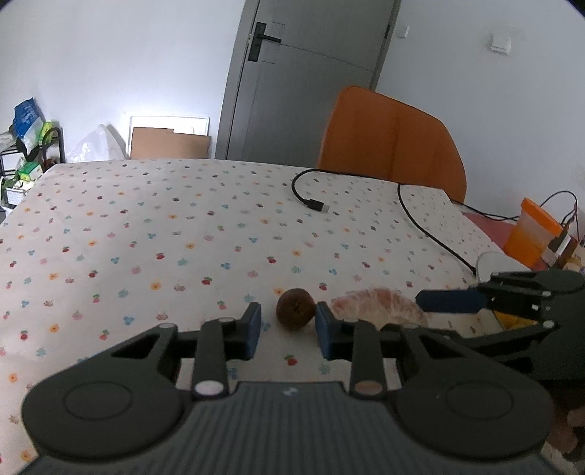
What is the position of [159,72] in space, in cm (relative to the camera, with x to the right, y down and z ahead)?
(-69.4, -91.1, 111.5)

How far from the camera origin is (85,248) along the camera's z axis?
177 millimetres

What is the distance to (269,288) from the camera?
0.642 feet

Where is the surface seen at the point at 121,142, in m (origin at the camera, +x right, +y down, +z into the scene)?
(-0.943, -0.568, 1.239)

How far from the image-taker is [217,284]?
0.612ft

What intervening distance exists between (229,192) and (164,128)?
1274mm

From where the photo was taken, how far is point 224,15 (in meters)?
1.01

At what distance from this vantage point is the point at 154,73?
1108mm

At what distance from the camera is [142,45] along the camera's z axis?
982mm

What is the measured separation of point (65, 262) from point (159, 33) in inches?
57.74

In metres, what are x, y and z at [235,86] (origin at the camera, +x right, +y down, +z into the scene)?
(-0.293, -0.848, 1.274)

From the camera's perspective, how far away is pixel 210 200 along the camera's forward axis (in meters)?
0.27

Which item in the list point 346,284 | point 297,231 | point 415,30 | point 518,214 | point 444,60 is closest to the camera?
point 346,284

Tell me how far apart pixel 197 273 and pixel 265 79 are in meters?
1.44

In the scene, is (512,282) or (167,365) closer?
(167,365)

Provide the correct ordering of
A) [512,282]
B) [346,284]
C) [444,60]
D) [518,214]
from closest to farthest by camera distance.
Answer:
[512,282]
[346,284]
[518,214]
[444,60]

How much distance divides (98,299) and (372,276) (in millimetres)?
219

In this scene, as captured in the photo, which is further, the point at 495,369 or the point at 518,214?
the point at 518,214

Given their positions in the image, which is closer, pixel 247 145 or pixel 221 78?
pixel 221 78

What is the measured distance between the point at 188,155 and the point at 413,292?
143.0 centimetres

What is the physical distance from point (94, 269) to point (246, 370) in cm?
13.4

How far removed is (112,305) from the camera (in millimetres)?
147

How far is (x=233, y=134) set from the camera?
1447mm
